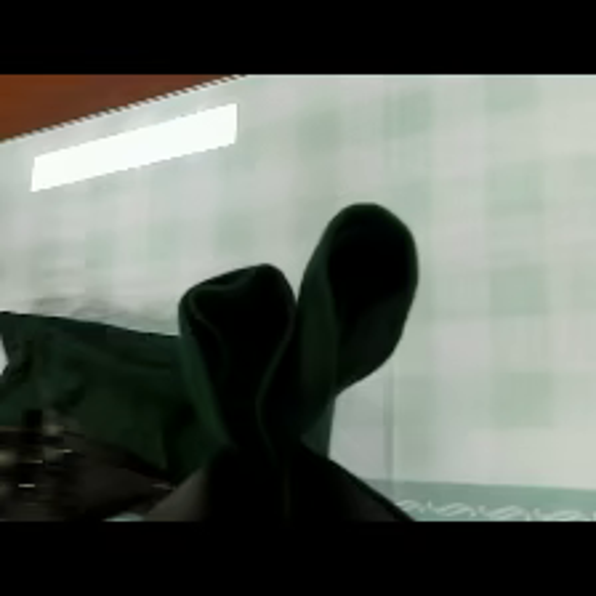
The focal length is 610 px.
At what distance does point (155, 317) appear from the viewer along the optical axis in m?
0.56

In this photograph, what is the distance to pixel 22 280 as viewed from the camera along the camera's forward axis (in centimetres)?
63.4

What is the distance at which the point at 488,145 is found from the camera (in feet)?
1.51

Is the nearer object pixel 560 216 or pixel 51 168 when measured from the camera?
pixel 560 216

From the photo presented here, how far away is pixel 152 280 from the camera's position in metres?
0.57

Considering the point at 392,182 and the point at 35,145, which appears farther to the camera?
the point at 35,145

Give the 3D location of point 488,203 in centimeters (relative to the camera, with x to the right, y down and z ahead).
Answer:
(16.9, -9.4, 45.1)

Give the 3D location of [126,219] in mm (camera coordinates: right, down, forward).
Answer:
(-129, -109, 593)

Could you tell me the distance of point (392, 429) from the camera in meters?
0.45

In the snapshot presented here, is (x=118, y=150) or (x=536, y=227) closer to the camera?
(x=536, y=227)

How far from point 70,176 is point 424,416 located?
1.455 ft

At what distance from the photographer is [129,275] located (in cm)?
57.9

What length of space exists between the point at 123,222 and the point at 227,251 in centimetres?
12.3

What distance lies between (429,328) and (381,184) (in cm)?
12.6

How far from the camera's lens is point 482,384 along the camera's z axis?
0.43m

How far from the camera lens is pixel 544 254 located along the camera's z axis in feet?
1.40

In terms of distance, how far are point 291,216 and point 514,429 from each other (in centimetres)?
24.3

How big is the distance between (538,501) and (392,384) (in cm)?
12.3

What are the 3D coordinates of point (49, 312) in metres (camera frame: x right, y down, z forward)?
(-0.213, -0.019, 0.621)

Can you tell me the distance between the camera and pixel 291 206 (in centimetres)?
52.1

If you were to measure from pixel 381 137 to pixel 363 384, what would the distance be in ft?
0.67
